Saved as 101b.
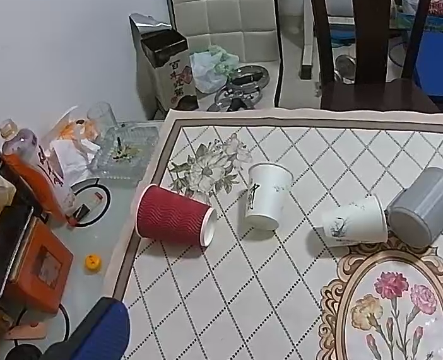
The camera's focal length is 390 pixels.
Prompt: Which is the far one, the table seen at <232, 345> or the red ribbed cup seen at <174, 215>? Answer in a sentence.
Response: Depth comparison of the table seen at <232, 345> and the red ribbed cup seen at <174, 215>: the farther is the red ribbed cup.

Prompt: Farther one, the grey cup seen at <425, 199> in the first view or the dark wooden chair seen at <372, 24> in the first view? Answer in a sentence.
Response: Of the grey cup seen at <425, 199> in the first view and the dark wooden chair seen at <372, 24> in the first view, the one with the larger depth is the dark wooden chair.

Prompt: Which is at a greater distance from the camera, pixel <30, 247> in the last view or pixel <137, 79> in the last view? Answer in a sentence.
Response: From the camera's viewpoint, the farther of pixel <30, 247> in the last view and pixel <137, 79> in the last view is pixel <137, 79> in the last view.

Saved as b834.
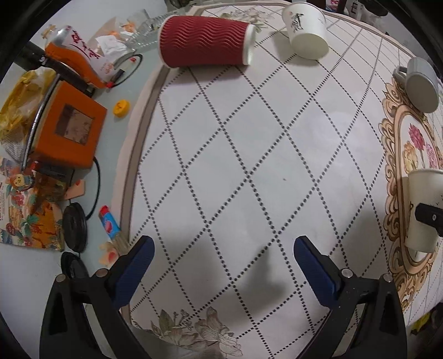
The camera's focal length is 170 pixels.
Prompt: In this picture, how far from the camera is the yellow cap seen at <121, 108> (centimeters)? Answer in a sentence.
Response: Relative to the camera, the yellow cap seen at <121, 108> sits at a depth of 22.7 cm.

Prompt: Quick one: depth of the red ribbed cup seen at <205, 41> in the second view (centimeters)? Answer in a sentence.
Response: The picture puts the red ribbed cup seen at <205, 41> in the second view at a depth of 15.1 cm.

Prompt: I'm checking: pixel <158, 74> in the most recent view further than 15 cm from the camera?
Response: yep

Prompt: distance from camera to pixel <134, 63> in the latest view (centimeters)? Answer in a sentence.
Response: Pixel <134, 63> in the latest view is at a depth of 26.3 cm.

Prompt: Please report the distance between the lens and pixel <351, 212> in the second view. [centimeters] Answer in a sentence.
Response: Looking through the camera, pixel <351, 212> in the second view is about 14.6 cm away.

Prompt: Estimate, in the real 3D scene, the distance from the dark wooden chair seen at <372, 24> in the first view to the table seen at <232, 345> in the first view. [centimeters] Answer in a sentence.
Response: Taking depth into account, the dark wooden chair seen at <372, 24> in the first view and the table seen at <232, 345> in the first view are 110.4 cm apart.

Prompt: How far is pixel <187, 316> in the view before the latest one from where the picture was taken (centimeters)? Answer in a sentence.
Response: Seen from the camera, pixel <187, 316> in the view before the latest one lies at a depth of 53.8 cm.

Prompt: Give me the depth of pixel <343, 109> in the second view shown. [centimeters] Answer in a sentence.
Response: From the lens, pixel <343, 109> in the second view shown is about 16.2 cm away.

